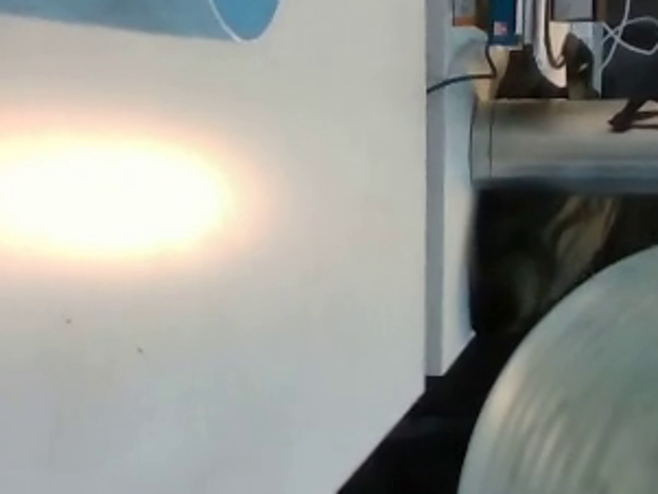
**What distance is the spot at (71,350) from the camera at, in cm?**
48 centimeters

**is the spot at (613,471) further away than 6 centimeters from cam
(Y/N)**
Y

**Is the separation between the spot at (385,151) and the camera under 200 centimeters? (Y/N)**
Y

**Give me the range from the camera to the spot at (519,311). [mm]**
1032 millimeters

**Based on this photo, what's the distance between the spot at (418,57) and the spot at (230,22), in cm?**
53 centimeters

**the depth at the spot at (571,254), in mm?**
1055 millimeters

